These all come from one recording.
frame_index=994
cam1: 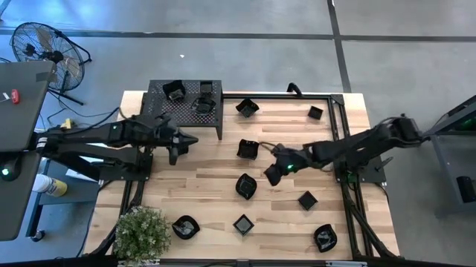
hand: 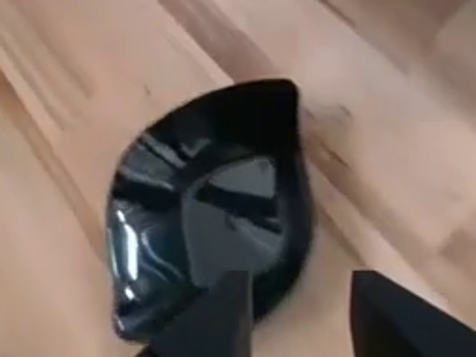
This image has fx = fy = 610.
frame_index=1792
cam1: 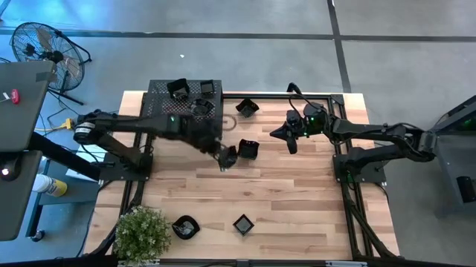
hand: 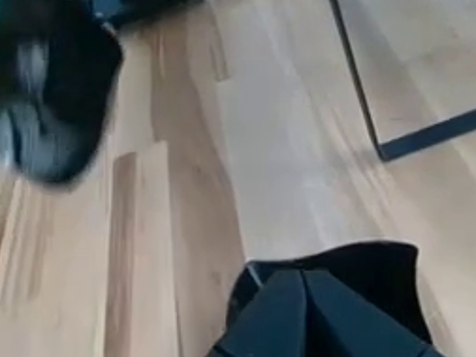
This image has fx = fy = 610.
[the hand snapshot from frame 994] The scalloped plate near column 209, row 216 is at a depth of 7.6 in.
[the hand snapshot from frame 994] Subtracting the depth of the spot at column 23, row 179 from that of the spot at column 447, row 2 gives -4.3 in.
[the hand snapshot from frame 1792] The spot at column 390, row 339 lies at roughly 3.0 in from the camera.
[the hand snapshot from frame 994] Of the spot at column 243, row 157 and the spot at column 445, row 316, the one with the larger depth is the spot at column 243, row 157.
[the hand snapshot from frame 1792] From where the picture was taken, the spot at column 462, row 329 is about 10.6 in away.
